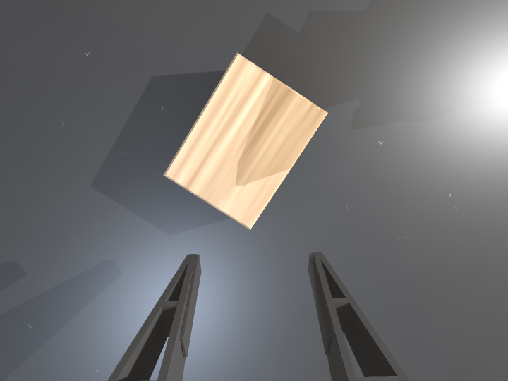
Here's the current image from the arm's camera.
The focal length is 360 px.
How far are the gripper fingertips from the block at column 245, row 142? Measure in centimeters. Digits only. 6.9
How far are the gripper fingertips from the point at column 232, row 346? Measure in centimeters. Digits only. 14.1
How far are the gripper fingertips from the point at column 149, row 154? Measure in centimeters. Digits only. 12.8
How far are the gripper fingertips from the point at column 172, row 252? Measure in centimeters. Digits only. 11.8
